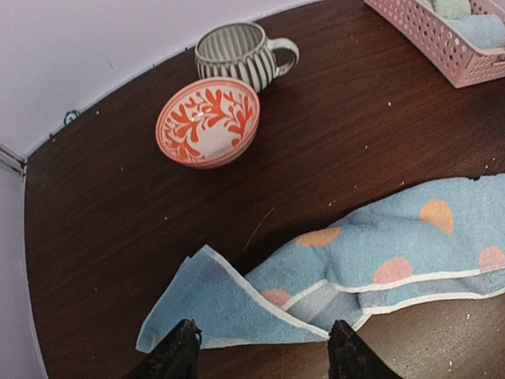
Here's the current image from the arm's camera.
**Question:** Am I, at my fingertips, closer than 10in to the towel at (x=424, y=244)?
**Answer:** Yes.

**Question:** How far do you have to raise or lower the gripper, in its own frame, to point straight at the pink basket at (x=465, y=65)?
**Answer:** Up: 5.7in.

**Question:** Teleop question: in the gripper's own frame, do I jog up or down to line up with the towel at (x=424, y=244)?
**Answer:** Down.

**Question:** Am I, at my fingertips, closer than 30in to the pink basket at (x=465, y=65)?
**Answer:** Yes.

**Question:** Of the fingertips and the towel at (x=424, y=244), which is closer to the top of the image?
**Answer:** The towel at (x=424, y=244).

